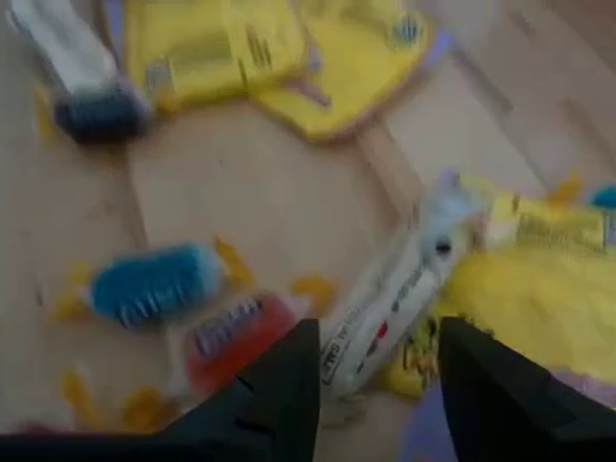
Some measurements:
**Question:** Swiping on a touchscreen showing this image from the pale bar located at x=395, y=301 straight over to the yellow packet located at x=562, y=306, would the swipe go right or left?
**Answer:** right

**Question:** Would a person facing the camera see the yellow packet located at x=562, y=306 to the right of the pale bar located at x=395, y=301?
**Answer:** no

